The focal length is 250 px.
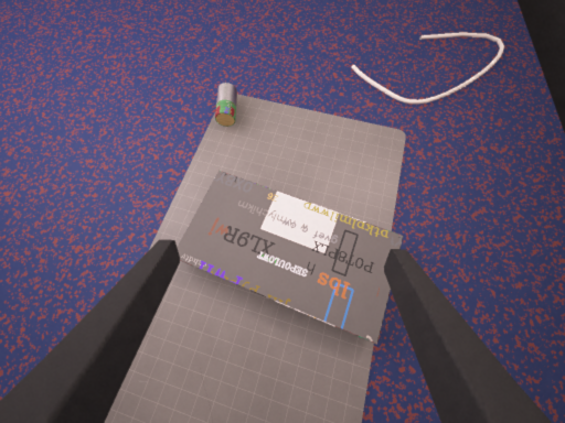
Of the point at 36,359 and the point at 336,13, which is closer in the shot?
the point at 36,359

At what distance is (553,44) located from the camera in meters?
0.510

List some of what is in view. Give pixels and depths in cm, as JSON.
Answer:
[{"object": "battery", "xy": [226, 105], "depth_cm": 31.4}, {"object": "box", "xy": [292, 253], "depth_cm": 24.3}]

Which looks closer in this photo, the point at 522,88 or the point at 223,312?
the point at 223,312

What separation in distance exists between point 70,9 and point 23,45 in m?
0.101

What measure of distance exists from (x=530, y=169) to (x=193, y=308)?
1.410 feet

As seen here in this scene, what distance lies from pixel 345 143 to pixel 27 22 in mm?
575

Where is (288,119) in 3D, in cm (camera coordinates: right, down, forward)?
(0.8, -12.5, 33.6)

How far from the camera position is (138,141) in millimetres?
331

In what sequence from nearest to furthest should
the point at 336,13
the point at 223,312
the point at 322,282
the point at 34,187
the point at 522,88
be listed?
the point at 322,282 < the point at 223,312 < the point at 34,187 < the point at 522,88 < the point at 336,13

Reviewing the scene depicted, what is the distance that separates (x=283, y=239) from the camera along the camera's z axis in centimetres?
24.8

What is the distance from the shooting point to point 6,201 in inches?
12.00

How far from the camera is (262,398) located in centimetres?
22.8

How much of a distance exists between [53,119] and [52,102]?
3.2 cm

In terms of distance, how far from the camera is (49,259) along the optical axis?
0.915ft

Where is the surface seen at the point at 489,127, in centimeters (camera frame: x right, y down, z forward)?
(27.4, -11.2, 32.6)

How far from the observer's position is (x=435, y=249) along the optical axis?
10.76 inches

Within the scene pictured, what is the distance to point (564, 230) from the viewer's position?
0.277 metres
